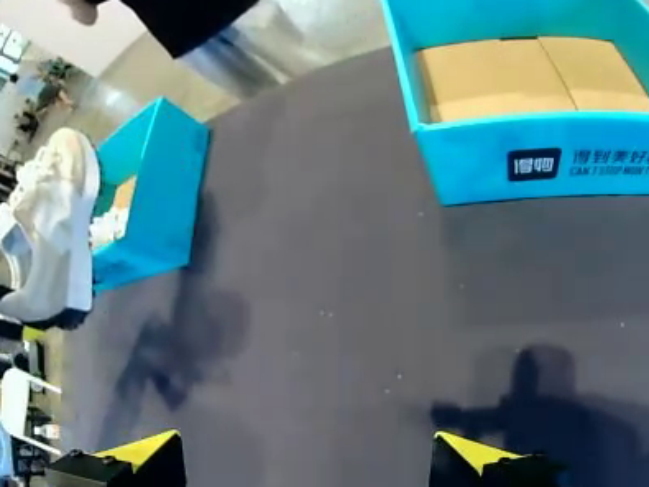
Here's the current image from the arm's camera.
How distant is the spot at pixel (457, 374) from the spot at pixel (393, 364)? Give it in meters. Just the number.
0.072

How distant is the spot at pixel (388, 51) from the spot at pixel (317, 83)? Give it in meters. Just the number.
0.137

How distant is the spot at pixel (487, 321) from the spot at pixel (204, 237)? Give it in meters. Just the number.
0.452

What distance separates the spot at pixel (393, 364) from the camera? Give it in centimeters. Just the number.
35.5

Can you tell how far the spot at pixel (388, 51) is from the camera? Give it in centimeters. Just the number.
53.1

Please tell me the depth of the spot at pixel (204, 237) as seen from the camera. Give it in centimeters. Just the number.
56.6

